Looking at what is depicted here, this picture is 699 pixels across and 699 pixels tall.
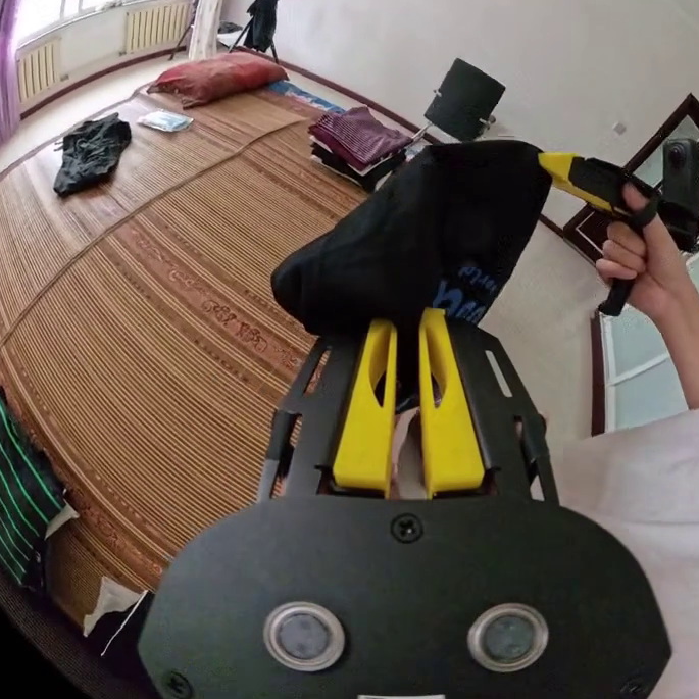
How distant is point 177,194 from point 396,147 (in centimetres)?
92.0

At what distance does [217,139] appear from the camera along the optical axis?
1.018 metres

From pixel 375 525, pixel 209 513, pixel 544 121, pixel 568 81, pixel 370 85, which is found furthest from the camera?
pixel 370 85

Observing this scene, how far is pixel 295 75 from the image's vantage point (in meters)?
2.567

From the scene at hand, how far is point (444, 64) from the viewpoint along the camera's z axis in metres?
1.883

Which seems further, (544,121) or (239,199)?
(544,121)

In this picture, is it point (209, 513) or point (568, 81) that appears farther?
point (568, 81)

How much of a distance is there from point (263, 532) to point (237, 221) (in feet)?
3.426

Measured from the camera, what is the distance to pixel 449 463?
0.222ft

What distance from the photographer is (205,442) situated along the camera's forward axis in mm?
657

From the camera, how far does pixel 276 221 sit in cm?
95.5

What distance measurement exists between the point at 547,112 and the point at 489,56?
0.834 metres

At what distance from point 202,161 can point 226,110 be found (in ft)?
1.455

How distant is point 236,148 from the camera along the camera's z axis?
1.020m

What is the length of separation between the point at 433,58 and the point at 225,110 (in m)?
2.413

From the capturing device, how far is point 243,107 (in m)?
1.130

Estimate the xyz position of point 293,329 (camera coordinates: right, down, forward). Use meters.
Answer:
(-0.163, -0.057, 0.831)

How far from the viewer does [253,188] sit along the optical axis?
0.981 meters

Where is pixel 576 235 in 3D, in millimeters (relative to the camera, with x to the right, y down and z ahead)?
(2832, -1392, 2682)

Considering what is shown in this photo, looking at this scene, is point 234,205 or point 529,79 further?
point 529,79

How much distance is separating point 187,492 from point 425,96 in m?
3.689

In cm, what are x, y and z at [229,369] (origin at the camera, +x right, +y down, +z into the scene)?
(-31.9, 5.9, 74.1)

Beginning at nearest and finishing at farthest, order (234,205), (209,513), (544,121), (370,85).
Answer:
(209,513), (234,205), (544,121), (370,85)
